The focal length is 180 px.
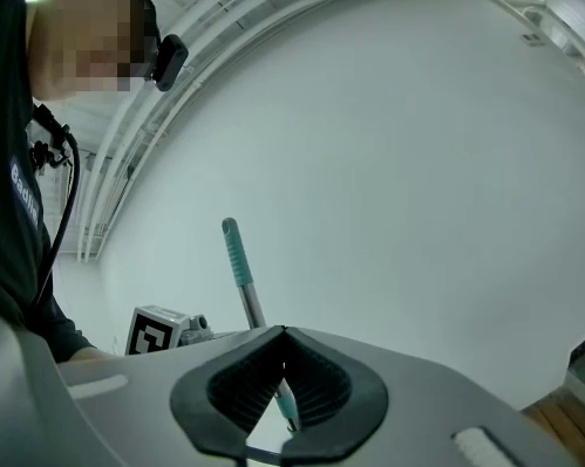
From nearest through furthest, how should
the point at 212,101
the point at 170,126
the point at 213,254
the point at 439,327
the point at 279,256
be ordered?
the point at 439,327 < the point at 279,256 < the point at 213,254 < the point at 212,101 < the point at 170,126

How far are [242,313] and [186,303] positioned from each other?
47.4cm

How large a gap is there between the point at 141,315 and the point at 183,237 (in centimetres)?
99.6

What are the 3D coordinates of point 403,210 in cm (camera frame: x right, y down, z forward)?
(35.8, -7.8, 52.0)

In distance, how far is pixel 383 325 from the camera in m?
0.514

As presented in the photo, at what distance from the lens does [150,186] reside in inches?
50.53

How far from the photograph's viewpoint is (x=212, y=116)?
979 millimetres

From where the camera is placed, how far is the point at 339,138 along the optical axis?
626 mm

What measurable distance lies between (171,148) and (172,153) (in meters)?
0.073

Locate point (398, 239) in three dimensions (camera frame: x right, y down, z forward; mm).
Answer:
(338, 16, 523)

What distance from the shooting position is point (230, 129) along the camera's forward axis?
890mm

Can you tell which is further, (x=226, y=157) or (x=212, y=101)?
(x=212, y=101)

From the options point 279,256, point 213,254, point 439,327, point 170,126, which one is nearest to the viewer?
point 439,327

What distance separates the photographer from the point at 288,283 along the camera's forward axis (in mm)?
679

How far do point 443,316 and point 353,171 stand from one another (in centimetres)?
57.3

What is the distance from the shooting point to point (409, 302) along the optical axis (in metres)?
0.488

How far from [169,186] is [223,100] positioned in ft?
2.334

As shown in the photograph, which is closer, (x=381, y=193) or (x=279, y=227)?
(x=381, y=193)

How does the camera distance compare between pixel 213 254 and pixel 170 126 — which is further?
pixel 170 126

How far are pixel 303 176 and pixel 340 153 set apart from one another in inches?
6.50

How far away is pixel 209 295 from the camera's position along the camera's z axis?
0.879 meters

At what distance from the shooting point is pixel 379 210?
0.555 m

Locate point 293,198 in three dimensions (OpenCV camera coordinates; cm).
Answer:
(0.5, -13.9, 69.6)
